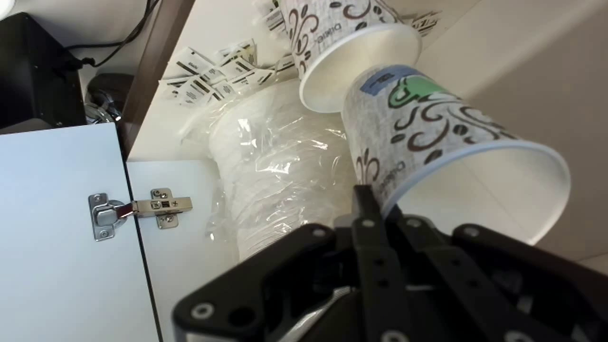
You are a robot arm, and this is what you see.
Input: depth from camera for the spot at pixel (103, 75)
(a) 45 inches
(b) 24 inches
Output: a
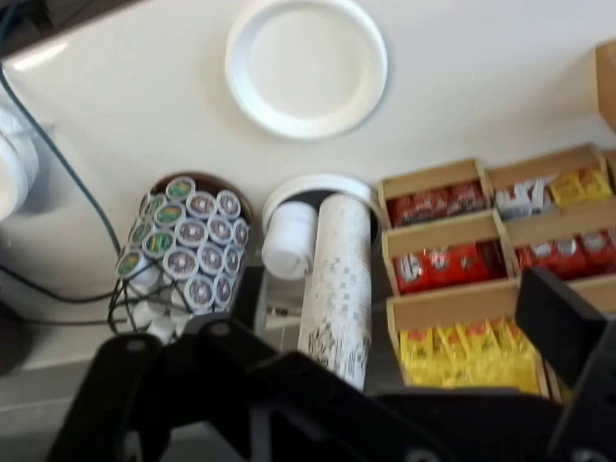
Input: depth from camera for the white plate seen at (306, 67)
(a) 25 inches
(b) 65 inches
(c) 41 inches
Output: a
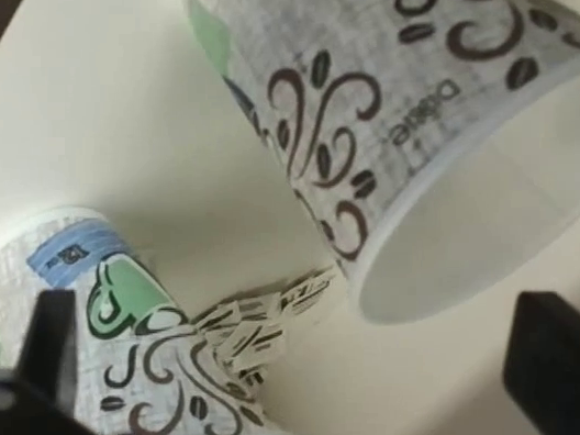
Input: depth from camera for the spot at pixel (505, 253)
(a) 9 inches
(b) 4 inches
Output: a
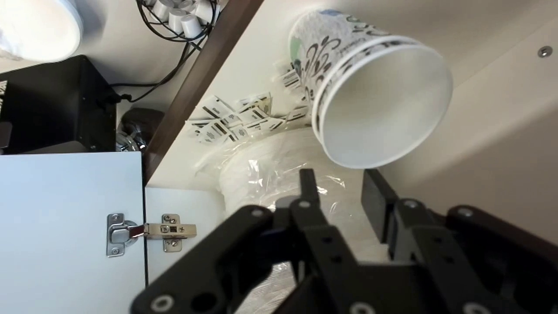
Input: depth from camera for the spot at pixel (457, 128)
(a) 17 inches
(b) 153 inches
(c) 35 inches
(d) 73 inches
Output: a
